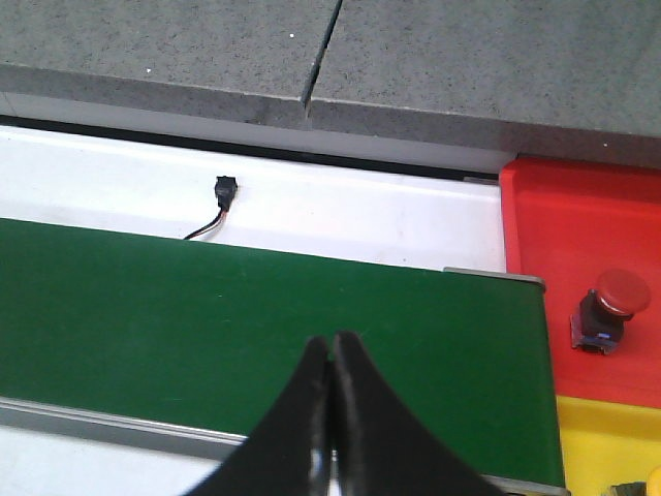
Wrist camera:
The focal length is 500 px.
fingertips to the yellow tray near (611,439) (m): 0.349
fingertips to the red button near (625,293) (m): 0.331
